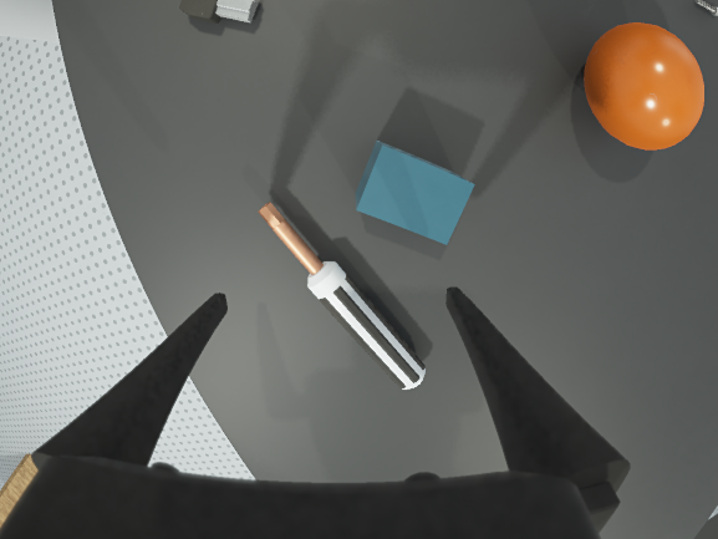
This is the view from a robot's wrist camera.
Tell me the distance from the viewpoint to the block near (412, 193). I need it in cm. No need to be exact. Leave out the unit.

14

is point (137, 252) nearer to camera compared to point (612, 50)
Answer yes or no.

no

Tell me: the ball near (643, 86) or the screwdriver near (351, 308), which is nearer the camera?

ball

